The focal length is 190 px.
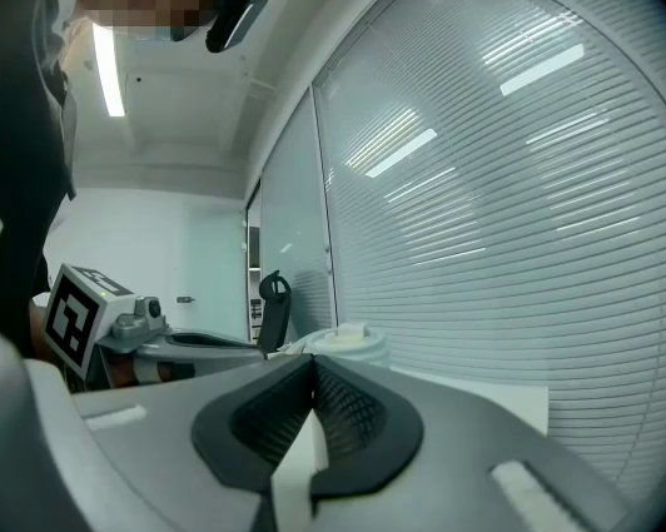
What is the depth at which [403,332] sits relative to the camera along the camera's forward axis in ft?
1.782

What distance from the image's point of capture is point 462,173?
398mm

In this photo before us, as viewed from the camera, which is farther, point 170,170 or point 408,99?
point 170,170

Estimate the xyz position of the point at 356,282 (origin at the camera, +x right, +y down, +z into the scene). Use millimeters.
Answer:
(88, 61, 710)

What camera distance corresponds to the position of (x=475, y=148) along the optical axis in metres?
0.361

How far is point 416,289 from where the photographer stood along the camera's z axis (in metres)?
0.517

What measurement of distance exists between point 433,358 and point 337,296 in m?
0.427

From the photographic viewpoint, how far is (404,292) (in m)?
0.546

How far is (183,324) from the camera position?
1852 mm

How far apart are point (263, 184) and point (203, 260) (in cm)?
131.1

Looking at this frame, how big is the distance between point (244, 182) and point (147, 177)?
1.492m

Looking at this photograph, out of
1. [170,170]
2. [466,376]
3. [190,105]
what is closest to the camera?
[466,376]

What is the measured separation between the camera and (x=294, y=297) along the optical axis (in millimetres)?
1128

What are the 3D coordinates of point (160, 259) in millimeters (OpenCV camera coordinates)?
(-2149, -72, 1816)

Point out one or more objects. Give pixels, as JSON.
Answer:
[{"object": "travel cup", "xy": [346, 343]}]

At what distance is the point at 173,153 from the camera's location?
202.7 cm

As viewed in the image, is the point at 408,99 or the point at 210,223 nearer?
the point at 408,99

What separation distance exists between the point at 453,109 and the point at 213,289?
2.671 metres
